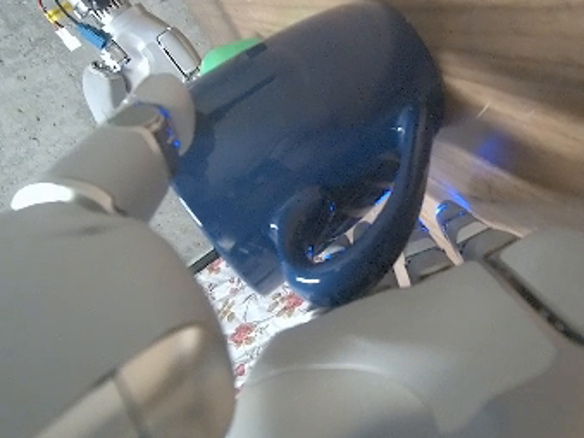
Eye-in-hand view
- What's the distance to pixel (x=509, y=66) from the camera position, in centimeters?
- 11.1 cm
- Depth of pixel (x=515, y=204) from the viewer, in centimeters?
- 15.3 cm
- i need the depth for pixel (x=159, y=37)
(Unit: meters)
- 0.460 m
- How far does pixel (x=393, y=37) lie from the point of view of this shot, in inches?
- 5.3 in
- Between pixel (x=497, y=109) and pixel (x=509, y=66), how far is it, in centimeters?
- 2.0 cm
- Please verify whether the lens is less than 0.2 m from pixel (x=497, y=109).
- Yes
